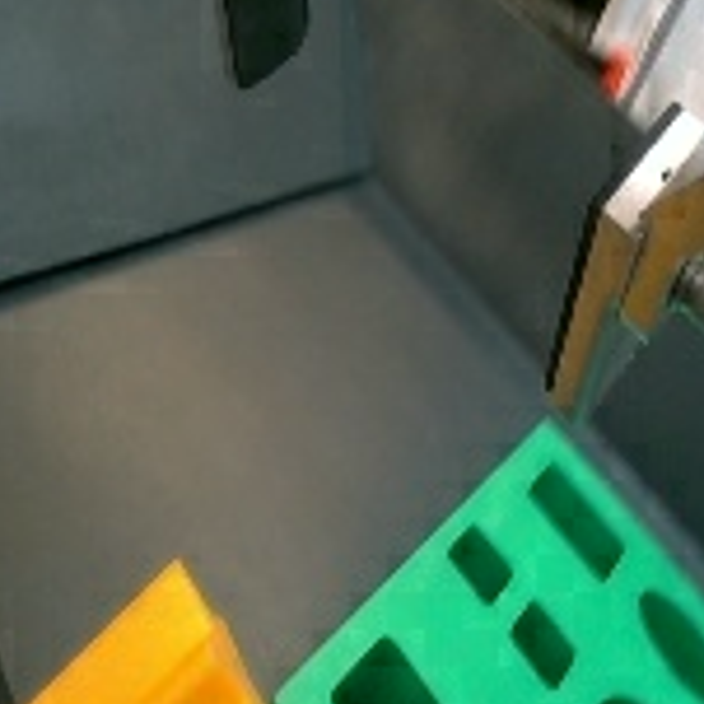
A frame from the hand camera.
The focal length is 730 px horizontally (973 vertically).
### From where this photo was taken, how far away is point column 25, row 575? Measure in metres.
About 0.314 metres

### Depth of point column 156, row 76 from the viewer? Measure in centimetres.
About 46.4 centimetres

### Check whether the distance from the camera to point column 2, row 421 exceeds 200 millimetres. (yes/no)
Yes

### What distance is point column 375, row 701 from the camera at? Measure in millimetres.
About 320 millimetres

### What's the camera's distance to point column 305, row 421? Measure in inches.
About 16.8 inches

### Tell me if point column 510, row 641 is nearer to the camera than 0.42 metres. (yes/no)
Yes

